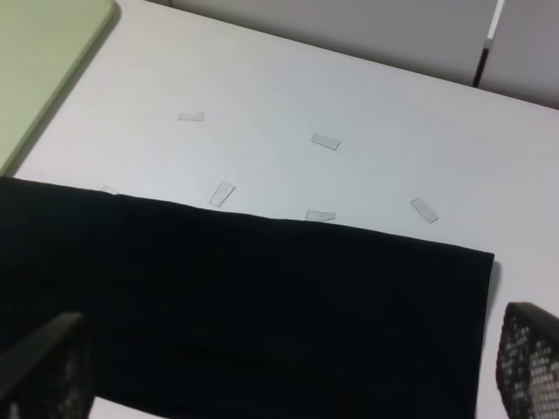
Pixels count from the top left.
<question>How far does the camera sit from the cloth at pixel (x=244, y=305), in inches?</question>
<answer>19.6</answer>
<question>Estimate the camera's range to the surface at (x=419, y=160). Measure in inches.</question>
<answer>22.5</answer>
<question>How far into the scene is the surface at (x=491, y=346), counting from the camera, in inches?</question>
<answer>19.1</answer>
<question>Which one is closer up, the surface at (x=219, y=360) or the surface at (x=255, y=168)?</question>
<answer>surface at (x=219, y=360)</answer>
